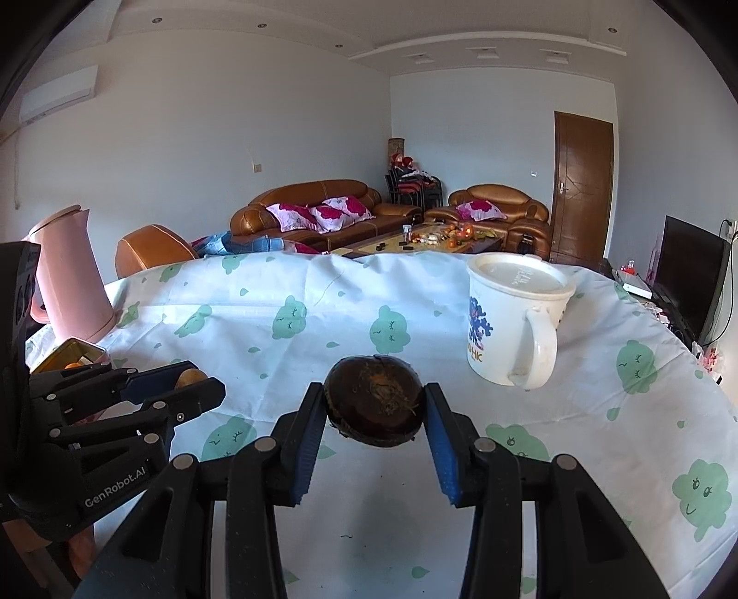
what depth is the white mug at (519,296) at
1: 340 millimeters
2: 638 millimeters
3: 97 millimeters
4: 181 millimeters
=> 4
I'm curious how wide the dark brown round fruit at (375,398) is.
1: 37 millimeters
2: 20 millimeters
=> 1
